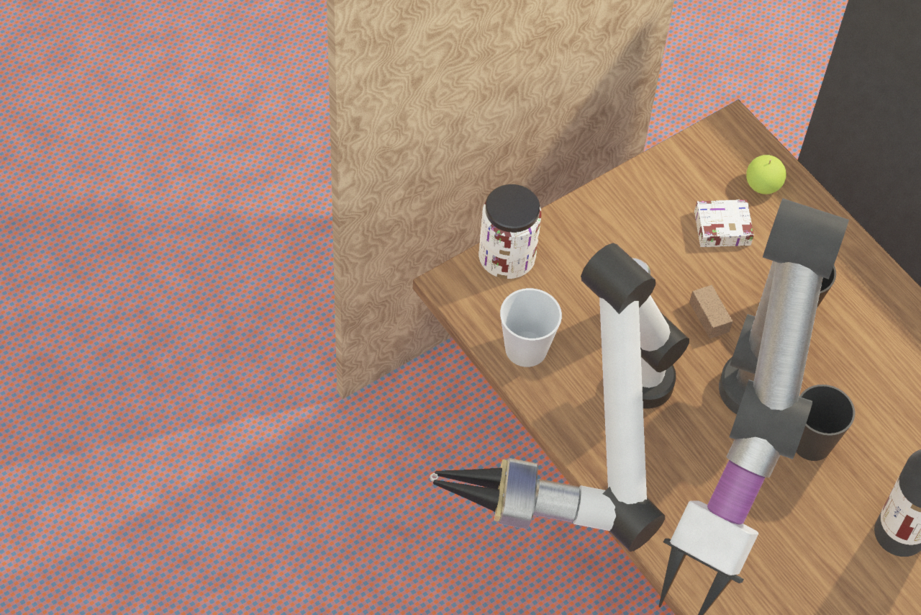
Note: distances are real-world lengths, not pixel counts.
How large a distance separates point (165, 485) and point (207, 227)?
57.9cm

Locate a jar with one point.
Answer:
(509, 231)

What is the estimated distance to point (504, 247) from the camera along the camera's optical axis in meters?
2.842

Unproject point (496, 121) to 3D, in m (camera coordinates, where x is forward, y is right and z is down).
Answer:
(3.120, 0.061, -0.310)

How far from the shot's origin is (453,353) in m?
3.604

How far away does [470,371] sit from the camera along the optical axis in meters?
3.584

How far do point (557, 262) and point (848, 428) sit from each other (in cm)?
53.8

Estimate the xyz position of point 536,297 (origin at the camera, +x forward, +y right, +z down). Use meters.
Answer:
(2.803, 0.114, -0.015)

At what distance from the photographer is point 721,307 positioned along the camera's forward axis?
2.869 metres

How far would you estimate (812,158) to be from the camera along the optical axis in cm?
345.8

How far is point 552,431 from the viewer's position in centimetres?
277.5

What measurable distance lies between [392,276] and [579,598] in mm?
663

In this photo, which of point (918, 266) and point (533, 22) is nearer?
point (533, 22)

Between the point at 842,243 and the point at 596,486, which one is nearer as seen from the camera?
the point at 596,486

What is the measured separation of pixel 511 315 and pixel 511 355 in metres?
0.061

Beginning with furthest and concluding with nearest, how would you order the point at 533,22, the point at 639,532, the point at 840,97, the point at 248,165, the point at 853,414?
the point at 248,165 > the point at 840,97 > the point at 533,22 > the point at 853,414 > the point at 639,532

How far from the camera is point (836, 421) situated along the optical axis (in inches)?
108.42

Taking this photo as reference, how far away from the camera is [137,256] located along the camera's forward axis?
3695 millimetres
